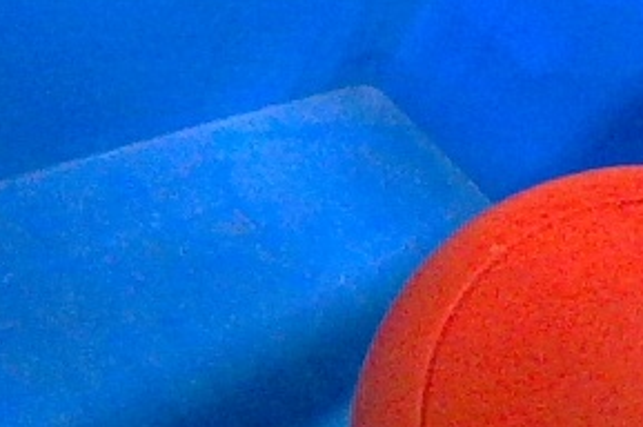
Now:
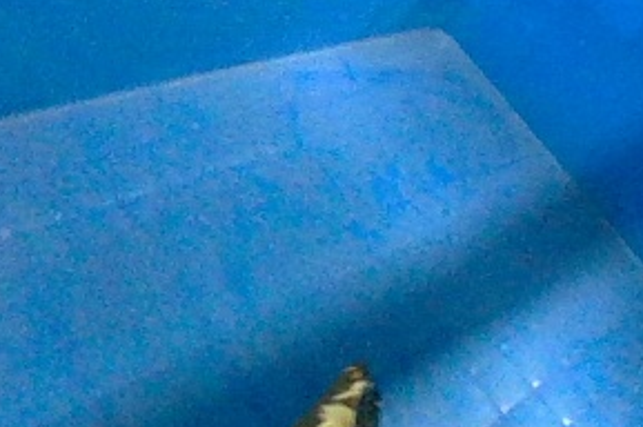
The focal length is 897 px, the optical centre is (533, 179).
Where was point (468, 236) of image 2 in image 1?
[400, 275]
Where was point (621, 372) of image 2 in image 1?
hidden
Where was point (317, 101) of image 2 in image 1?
[249, 159]
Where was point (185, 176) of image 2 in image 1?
[120, 237]
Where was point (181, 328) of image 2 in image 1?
[116, 375]
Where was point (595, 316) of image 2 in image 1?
hidden
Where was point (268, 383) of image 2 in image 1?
[201, 422]
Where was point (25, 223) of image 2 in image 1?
out of view
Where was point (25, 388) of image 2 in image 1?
out of view
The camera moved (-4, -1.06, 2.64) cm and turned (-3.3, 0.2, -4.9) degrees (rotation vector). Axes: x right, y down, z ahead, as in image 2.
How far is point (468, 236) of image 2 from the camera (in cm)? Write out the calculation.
Match in image 1: (400, 275)
Lens distortion: small
Corrected for the turn = (400, 275) rotated by (3.3, -0.2, 4.9) degrees = (392, 211)
Shift in x = 392 − 468 = -76 px
Pixels from centre = 392 − 533 = -141 px
Depth = (focal length × move right − pixels from centre × move ahead) ÷ shift = (897 × (-4) − (-141) × 2.64) ÷ (-76) = (-3588 − (-372.24)) ÷ (-76) = -3215.76 ÷ (-76) = 42.3 cm
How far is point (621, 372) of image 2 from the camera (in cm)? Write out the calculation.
Match in image 1: hidden, so can't triangulate
Depth ≈ 41.6 cm
